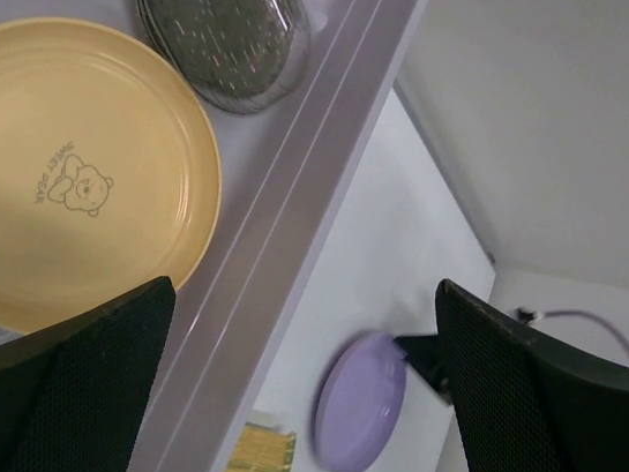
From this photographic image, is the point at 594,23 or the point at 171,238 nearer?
the point at 171,238

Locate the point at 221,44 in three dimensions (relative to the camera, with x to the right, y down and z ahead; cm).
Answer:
(-7.4, -15.2, 35.8)

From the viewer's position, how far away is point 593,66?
477 mm

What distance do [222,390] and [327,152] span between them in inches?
7.77

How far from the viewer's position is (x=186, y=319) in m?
0.352

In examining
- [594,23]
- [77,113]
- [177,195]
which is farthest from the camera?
[594,23]

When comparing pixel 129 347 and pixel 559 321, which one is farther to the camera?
pixel 559 321

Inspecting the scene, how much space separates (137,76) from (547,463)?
32.4 cm

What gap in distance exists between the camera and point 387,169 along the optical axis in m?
0.610

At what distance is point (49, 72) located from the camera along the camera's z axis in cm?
27.5

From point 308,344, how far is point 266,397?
0.256 ft

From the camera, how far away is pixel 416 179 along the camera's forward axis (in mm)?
676

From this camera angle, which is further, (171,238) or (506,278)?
(506,278)

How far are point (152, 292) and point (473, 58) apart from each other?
52.3 cm

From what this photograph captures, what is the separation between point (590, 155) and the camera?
59.7 cm

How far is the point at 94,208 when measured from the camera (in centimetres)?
31.0

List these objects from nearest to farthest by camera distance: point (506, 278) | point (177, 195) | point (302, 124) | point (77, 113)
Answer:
point (77, 113) → point (177, 195) → point (302, 124) → point (506, 278)

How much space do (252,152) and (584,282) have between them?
32.58 inches

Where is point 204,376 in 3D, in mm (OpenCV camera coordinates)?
(-78, 100, 323)

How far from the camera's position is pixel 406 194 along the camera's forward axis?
660 millimetres

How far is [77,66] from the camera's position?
0.286m

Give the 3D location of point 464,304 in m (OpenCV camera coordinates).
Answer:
(0.039, 0.018, 0.117)

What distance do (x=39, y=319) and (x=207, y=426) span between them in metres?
0.127
